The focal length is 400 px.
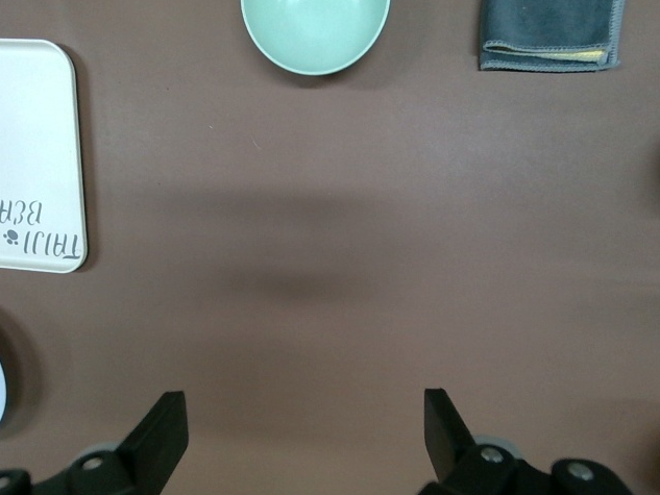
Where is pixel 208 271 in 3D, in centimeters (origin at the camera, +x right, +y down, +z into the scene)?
(-14.4, 2.8, 47.7)

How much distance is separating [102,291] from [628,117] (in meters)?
0.610

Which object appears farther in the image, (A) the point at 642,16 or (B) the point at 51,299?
(B) the point at 51,299

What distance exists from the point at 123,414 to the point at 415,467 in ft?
1.261

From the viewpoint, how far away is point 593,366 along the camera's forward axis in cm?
43.2

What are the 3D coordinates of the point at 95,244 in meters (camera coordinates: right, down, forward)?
(-0.287, -0.004, 0.492)

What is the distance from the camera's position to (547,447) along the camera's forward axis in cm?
45.7

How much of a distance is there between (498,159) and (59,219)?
51.0cm

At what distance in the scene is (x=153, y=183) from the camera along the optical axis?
466 mm

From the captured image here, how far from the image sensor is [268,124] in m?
0.434

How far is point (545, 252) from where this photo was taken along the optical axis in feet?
1.369

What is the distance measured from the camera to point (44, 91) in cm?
45.9

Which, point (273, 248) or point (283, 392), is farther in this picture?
point (283, 392)

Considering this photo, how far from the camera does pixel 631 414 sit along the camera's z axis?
43.6 cm

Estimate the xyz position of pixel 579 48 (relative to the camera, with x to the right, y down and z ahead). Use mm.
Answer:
(230, -184, 368)

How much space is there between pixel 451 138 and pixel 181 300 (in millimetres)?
360

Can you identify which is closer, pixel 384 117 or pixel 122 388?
pixel 384 117

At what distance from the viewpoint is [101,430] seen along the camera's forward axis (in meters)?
0.544

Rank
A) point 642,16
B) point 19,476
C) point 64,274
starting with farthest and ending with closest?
point 64,274
point 642,16
point 19,476

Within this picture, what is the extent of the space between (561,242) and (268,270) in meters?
0.316

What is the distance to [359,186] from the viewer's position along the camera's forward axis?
432mm

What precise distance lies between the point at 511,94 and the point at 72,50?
475 millimetres

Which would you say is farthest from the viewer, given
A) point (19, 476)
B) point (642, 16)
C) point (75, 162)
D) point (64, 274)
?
point (64, 274)
